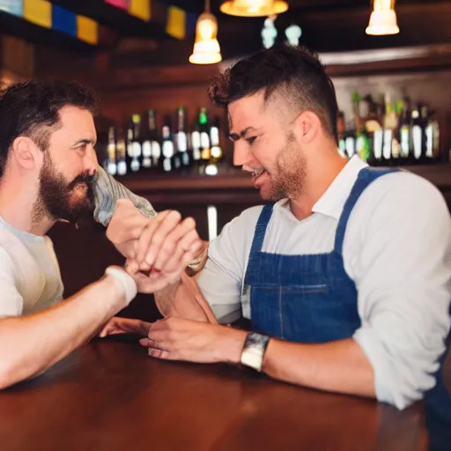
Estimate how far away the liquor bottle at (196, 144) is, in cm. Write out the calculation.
Edge pixels: (196, 121), (198, 173)
Physical span ≈ 32.9 cm
Span in the image = √((198 − 196)² + (173 − 121)²) = 52 px
Focal length ≈ 650 px
Distance from the camera = focal length × physical span / span in the image = 650 × 32.9 / 52 = 411.2 cm
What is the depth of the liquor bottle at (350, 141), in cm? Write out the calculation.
Edge pixels: (349, 125), (351, 157)
Physical span ≈ 18.3 cm
Span in the image = √((351 − 349)² + (157 − 125)²) = 32 px
Distance from the camera = focal length × physical span / span in the image = 650 × 18.3 / 32 = 371.7 cm
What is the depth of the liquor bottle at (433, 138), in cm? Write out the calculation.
Edge pixels: (432, 113), (432, 159)
Physical span ≈ 26.3 cm
Span in the image = 159 − 113 = 46 px
Distance from the camera = focal length × physical span / span in the image = 650 × 26.3 / 46 = 371.6 cm
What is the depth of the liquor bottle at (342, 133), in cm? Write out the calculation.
Edge pixels: (340, 110), (342, 154)
Physical span ≈ 26.3 cm
Span in the image = √((342 − 340)² + (154 − 110)²) = 44 px
Distance from the camera = focal length × physical span / span in the image = 650 × 26.3 / 44 = 388.5 cm
